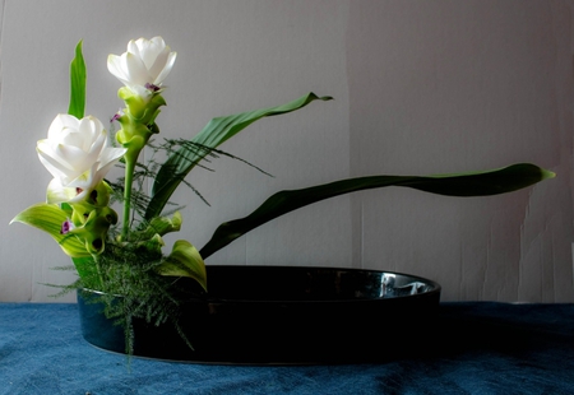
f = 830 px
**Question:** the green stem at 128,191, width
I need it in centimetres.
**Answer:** 0.6 centimetres

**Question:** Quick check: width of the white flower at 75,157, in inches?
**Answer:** 3.0 inches

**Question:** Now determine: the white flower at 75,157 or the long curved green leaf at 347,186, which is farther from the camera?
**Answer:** The long curved green leaf

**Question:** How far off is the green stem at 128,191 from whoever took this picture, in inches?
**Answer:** 31.3 inches

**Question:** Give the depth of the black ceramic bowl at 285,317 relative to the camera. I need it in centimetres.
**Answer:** 74.1 centimetres

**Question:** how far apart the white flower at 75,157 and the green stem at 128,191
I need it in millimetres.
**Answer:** 94 millimetres

